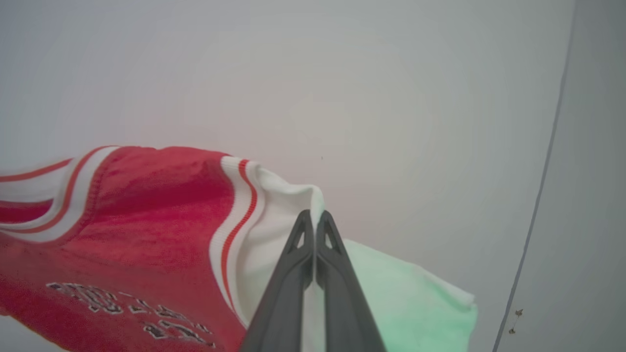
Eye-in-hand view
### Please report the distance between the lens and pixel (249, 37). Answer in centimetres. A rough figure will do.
Maybe 25 cm.

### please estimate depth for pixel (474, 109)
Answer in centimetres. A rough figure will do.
27 cm or so.

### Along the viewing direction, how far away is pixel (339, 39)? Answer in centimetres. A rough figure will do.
Estimated at 25 cm.

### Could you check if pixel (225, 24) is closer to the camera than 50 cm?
Yes.

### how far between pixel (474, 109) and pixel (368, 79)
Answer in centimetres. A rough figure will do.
That's roughly 13 cm.

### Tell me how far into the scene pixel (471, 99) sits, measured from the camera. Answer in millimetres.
About 271 mm from the camera.

